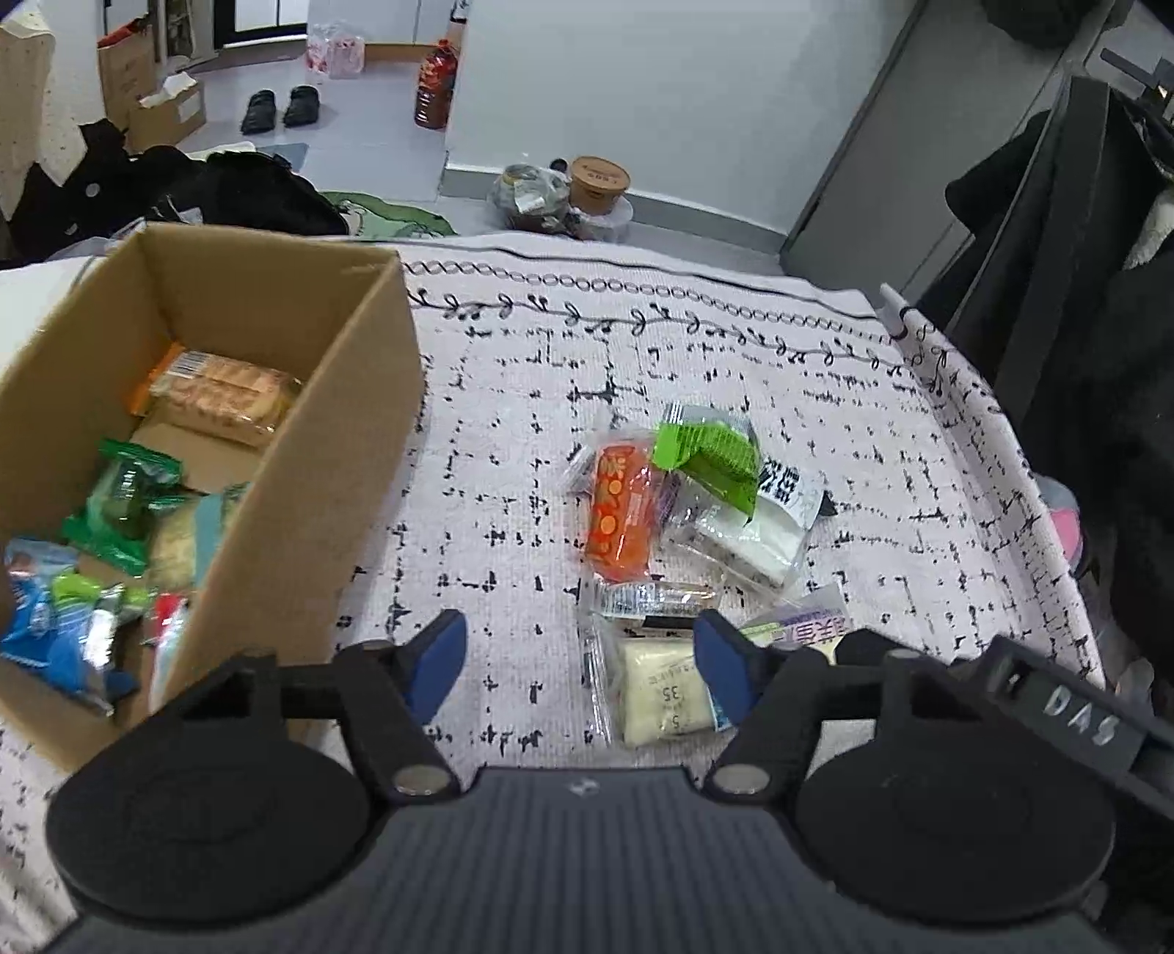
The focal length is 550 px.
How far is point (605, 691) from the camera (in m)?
0.210
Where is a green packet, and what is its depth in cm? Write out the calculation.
Pixel: (711, 445)
Opposite edges: (661, 420), (759, 474)
Size in pixels = √((759 - 661)² + (474 - 420)²) = 112 px
True size ≈ 4.6 cm
Depth = focal length · true size / size in pixels = 550 · 4.6 / 112 = 22.6 cm
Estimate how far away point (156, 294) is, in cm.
19.8
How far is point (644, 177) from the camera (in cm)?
117.1
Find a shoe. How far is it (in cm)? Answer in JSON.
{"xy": [263, 104], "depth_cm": 112.8}
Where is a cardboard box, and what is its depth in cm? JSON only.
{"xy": [323, 312], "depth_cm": 20.3}
